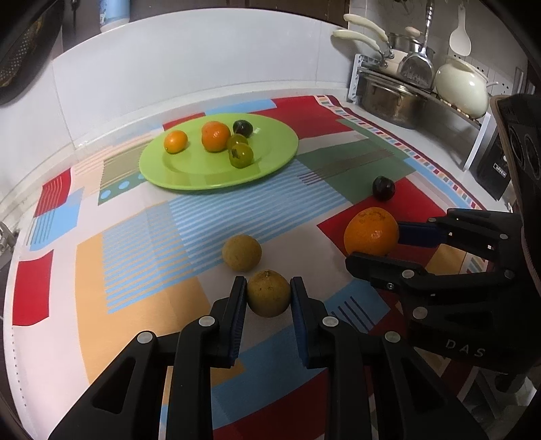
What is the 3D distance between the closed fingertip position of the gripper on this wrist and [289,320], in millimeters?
30

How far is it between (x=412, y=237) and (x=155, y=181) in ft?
0.797

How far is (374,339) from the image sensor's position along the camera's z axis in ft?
0.214

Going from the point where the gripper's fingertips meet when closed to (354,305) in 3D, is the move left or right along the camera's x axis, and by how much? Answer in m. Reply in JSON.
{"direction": "right", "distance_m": 0.064}

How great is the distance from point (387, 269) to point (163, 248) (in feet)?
0.561

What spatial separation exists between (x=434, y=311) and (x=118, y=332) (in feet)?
0.637

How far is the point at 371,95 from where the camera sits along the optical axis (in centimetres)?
42.2

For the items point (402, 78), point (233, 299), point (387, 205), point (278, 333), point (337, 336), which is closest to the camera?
point (337, 336)

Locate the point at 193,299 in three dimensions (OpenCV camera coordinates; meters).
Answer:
(-0.054, 0.050, 0.137)

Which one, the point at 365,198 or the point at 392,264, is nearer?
the point at 392,264

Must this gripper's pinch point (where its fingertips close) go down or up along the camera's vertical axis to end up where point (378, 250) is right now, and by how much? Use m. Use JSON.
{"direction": "up", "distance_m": 0.021}

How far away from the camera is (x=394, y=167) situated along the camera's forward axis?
0.268m

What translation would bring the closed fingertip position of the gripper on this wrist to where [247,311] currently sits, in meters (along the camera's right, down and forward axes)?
(-0.014, 0.021, 0.003)

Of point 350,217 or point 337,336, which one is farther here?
point 350,217

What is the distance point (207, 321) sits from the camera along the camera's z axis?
0.075 meters

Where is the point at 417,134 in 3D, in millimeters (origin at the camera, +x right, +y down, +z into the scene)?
(404, -259, 411)

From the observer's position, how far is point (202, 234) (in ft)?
0.576

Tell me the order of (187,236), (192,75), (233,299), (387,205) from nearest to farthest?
(233,299), (187,236), (387,205), (192,75)

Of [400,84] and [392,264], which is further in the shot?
[400,84]

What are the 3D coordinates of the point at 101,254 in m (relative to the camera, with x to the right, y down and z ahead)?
(-0.163, 0.025, 0.155)

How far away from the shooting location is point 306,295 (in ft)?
0.312

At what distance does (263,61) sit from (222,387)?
52.1 centimetres

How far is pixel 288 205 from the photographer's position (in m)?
0.201

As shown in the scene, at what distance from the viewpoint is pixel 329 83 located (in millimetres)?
460

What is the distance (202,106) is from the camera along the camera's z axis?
13.44 inches

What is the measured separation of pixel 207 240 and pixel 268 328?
89 mm

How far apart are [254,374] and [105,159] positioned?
38.4 cm
